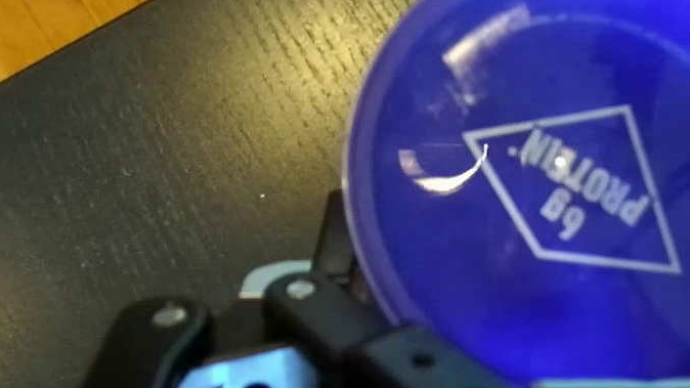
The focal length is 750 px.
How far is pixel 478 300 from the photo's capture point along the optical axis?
0.454 feet

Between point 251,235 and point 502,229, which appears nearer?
point 502,229

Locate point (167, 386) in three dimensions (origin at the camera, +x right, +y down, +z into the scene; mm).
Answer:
(-22, 24, 101)

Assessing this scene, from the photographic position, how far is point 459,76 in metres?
0.15

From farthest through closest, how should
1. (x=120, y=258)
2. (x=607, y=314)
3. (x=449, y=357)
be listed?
(x=120, y=258) → (x=607, y=314) → (x=449, y=357)

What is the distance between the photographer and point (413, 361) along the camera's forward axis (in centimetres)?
9.4

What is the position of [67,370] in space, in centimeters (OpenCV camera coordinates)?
(-8.8, 5.5, 25.5)

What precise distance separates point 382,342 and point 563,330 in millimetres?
53

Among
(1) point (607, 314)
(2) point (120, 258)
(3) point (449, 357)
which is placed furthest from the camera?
(2) point (120, 258)

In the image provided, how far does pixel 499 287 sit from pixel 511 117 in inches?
1.30

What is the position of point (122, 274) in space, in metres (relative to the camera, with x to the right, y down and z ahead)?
(-0.072, 0.026, 0.256)

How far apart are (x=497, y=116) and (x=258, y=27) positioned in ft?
0.45

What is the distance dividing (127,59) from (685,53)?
0.606 ft

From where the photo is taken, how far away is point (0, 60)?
3.230 feet

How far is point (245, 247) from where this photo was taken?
0.26 metres

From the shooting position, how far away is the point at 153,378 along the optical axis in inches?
3.99

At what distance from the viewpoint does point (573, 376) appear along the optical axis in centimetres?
13.5

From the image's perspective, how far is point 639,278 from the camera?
0.14 metres

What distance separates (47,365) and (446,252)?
0.545 feet

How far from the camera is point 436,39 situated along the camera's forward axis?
0.15m

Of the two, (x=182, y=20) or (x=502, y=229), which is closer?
(x=502, y=229)

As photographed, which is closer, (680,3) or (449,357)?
(449,357)

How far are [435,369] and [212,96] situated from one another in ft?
0.60
